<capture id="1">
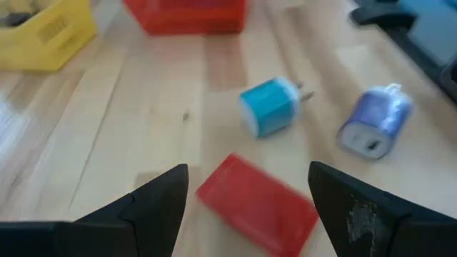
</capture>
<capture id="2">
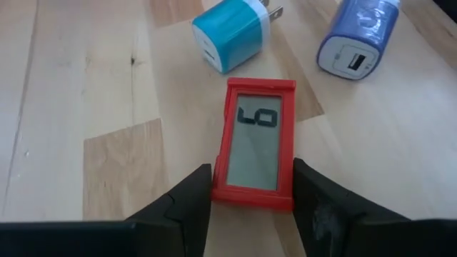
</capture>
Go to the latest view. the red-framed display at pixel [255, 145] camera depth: 10cm
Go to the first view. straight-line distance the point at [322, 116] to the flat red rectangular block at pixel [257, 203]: 9cm
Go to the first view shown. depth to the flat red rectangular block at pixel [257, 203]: 12cm
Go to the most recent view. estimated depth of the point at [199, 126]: 11cm
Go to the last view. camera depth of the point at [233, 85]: 11cm
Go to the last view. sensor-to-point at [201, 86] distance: 12cm
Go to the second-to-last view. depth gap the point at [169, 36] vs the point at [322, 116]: 11cm
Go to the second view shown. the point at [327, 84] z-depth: 11cm
